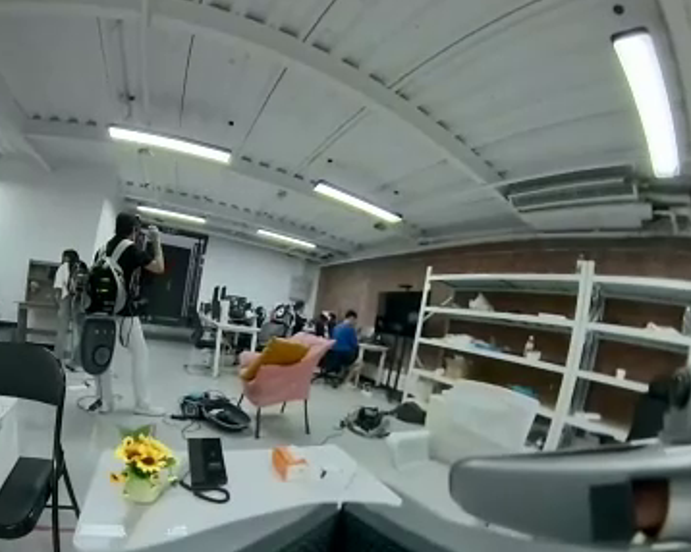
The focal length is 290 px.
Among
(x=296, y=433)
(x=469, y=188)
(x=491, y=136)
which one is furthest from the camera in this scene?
(x=469, y=188)

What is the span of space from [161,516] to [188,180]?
489.7 centimetres

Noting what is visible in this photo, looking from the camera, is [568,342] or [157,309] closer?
[568,342]

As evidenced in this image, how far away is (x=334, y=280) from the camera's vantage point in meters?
7.206

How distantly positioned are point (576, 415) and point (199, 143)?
13.745 ft

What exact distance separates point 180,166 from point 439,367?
4.704m

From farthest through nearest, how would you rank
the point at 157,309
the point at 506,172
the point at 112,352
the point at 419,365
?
the point at 157,309 → the point at 419,365 → the point at 506,172 → the point at 112,352

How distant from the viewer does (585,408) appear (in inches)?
89.85

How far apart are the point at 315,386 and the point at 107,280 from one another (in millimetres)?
3085

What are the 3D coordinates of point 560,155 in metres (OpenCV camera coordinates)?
(1.923, -1.204, 2.377)

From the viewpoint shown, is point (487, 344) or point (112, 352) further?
point (487, 344)

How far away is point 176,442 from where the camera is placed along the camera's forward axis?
1609 millimetres

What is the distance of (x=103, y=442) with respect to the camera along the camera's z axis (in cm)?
133.9

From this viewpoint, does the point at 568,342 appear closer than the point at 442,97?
No

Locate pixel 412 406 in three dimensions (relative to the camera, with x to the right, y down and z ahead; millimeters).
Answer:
(844, 1574, 3292)

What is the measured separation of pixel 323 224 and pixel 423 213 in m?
2.148

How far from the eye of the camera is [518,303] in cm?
327.5

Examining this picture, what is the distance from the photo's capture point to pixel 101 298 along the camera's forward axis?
1.743 metres

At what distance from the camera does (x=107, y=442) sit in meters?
1.357

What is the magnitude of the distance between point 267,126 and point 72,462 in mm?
3275

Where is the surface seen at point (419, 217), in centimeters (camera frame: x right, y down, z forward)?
(115.1, -94.3, 464.7)

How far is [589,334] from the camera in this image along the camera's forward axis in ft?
8.200

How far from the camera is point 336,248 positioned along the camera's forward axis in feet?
21.379
